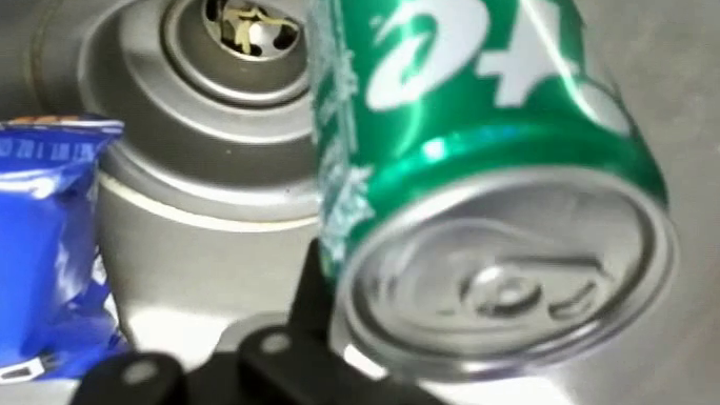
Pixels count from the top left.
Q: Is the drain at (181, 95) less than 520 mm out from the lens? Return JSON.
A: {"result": true}
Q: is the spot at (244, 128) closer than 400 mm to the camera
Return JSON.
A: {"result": true}
